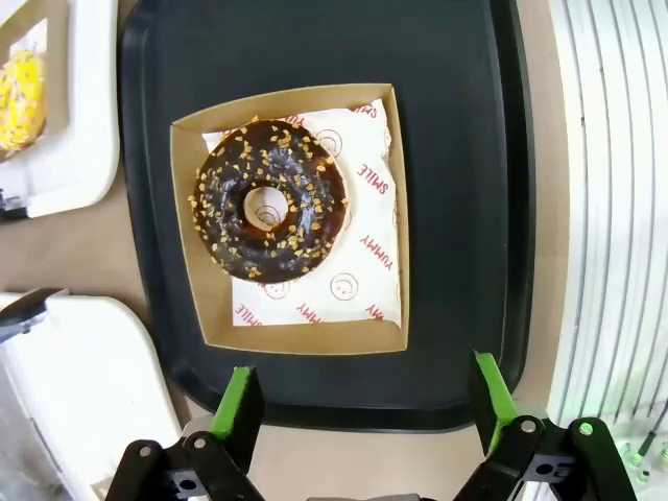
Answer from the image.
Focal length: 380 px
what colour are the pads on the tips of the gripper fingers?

bright green

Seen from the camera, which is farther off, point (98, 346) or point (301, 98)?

point (98, 346)

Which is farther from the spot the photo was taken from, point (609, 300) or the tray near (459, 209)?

point (609, 300)

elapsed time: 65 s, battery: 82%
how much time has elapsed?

65 seconds have elapsed.

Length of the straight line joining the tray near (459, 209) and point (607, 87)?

24.0 cm

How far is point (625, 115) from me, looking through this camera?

27.3 cm

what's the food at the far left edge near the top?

a yellow-topped donut, partly cut off

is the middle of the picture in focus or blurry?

mostly in focus

